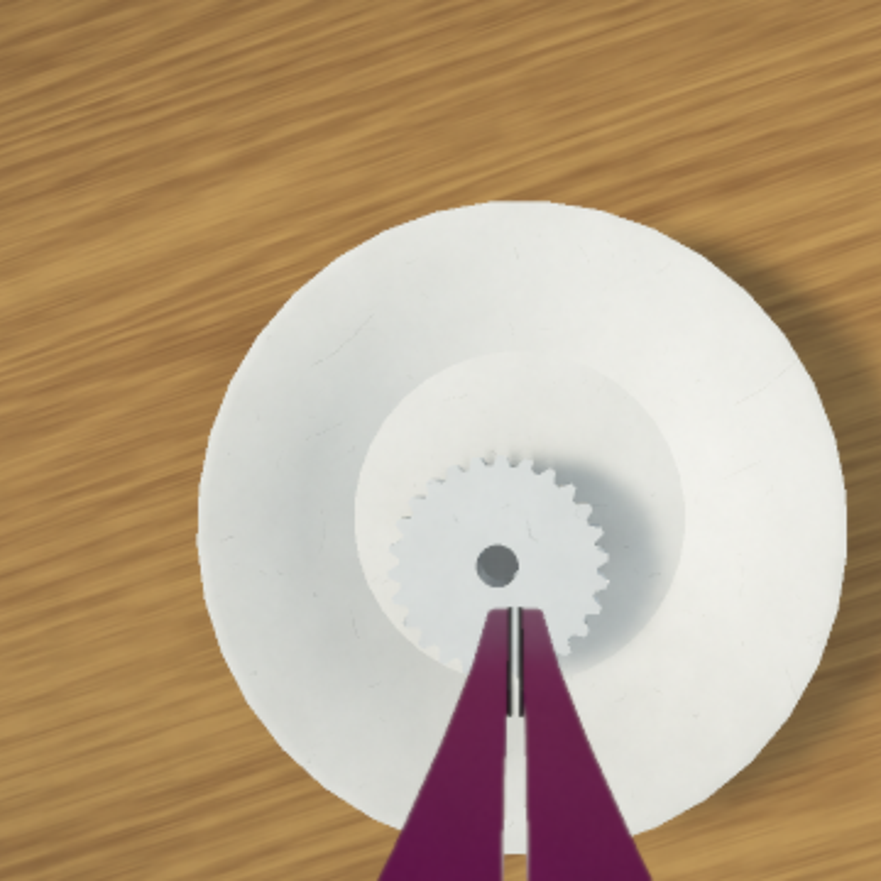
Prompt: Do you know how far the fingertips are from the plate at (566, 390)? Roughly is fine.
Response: 9 cm

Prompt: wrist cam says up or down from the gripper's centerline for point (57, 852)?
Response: down

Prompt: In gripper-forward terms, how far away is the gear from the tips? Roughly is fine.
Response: 6 cm

